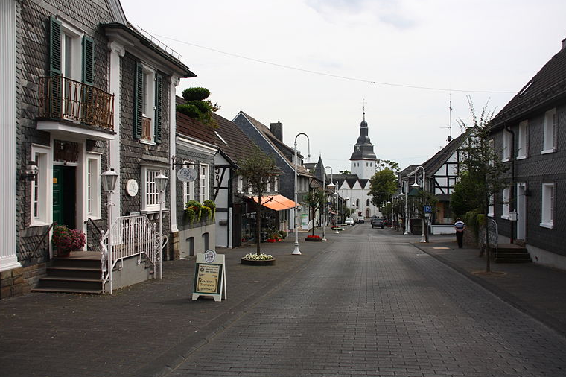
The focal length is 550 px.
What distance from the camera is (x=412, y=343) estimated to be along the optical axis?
8.27m

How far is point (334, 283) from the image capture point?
15.4 meters

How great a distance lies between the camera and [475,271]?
17.9 meters

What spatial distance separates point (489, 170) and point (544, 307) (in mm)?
6167

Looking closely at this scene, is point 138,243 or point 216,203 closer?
point 138,243

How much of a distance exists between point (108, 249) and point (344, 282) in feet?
21.8

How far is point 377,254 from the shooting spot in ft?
88.0

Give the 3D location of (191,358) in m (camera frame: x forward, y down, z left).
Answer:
(7.48, 2.30, 1.24)

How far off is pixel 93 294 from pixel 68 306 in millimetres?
1321

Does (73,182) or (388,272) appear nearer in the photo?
(73,182)

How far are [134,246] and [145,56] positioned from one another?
706 centimetres

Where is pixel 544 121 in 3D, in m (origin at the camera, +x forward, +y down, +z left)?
(19.97, -2.44, -9.49)

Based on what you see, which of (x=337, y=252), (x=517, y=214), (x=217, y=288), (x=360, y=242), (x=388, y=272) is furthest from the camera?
(x=360, y=242)

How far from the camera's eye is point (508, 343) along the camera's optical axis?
27.5ft

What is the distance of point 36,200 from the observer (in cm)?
1233

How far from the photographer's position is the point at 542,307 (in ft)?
37.4

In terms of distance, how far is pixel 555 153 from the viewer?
1898 cm

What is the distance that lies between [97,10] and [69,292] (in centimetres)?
768

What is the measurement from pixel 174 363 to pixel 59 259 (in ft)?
21.7

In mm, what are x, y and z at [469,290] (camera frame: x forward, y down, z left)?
(14127, 2602, -4775)

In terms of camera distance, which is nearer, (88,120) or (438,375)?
(438,375)

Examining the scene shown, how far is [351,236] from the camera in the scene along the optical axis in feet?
159

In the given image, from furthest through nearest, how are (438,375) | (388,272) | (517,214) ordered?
(517,214)
(388,272)
(438,375)
